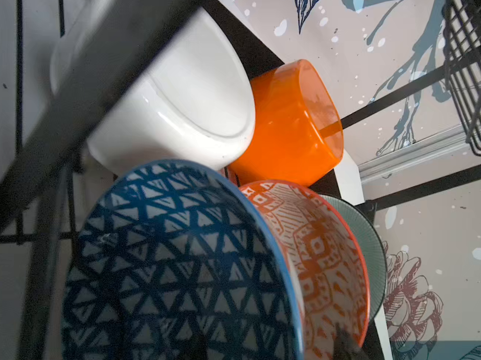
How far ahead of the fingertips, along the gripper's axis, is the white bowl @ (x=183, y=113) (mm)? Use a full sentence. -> Ignoring sideways offset, the white bowl @ (x=183, y=113) is ahead of the fingertips along the gripper's axis by 65 millimeters.
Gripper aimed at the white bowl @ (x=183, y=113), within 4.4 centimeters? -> No.
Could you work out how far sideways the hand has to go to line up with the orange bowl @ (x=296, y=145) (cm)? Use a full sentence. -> To be in line with the orange bowl @ (x=296, y=145), the fingertips should slide 2.3 centimeters to the right.
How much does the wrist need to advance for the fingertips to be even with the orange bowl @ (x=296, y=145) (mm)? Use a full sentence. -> The axial distance from the jaws to the orange bowl @ (x=296, y=145) is 136 millimeters.
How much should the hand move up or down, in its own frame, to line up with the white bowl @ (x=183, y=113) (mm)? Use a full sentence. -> The gripper's vertical error to the white bowl @ (x=183, y=113), expressed in its own frame, is 68 millimeters up.
